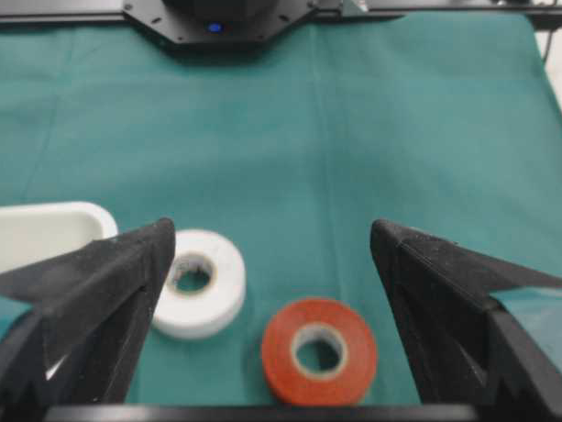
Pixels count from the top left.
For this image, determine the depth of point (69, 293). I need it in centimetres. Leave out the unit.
10.1
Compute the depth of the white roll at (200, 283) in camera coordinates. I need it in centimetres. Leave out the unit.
43.1
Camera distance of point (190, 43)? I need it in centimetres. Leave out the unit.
58.6
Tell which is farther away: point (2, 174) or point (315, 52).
point (315, 52)
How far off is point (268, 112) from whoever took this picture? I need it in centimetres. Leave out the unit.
54.8
